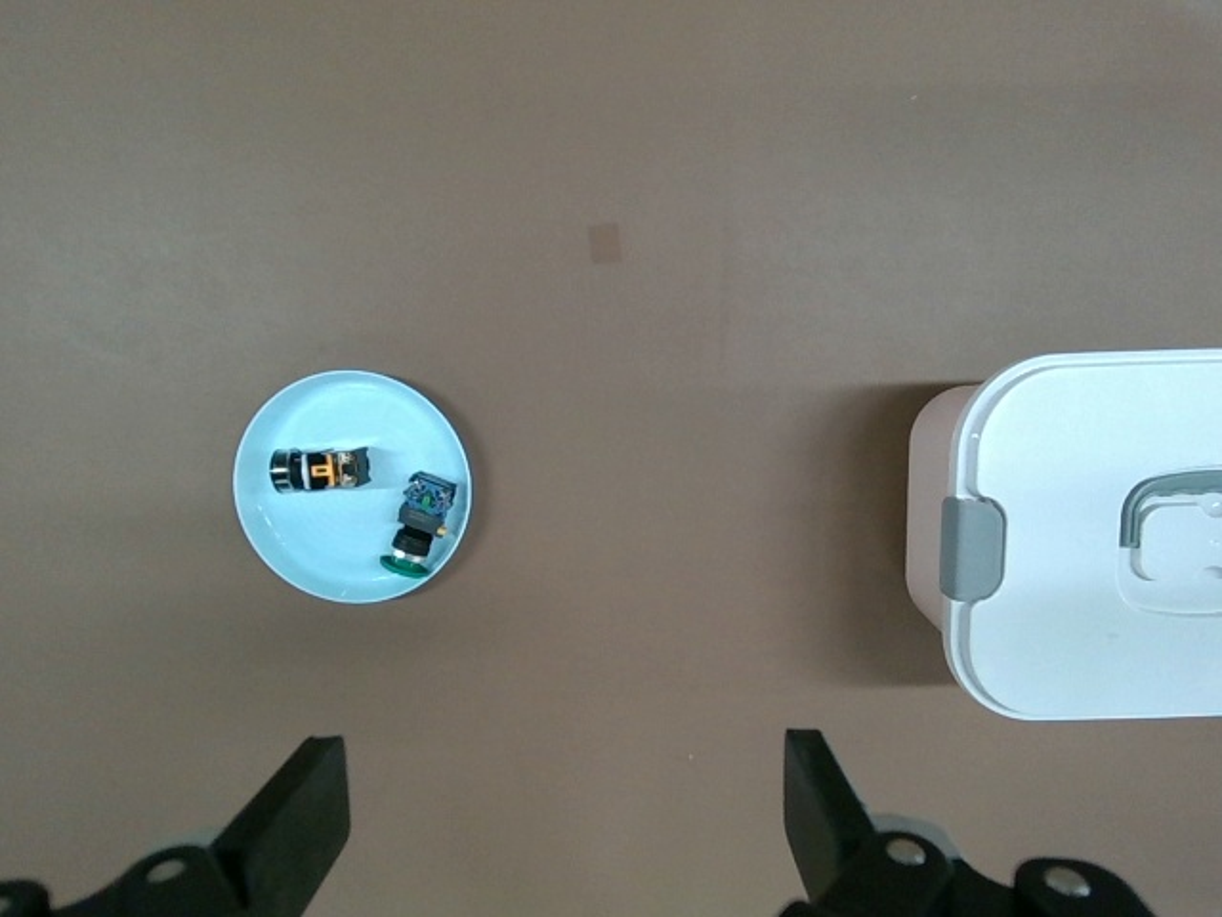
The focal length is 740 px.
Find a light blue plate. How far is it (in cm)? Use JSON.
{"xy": [308, 545], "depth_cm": 59.9}
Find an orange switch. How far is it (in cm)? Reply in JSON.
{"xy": [319, 469], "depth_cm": 55.7}
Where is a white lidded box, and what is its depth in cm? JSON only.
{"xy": [1091, 537], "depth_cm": 44.9}
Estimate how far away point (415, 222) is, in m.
0.569
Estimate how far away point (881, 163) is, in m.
0.569
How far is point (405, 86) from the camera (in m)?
0.555
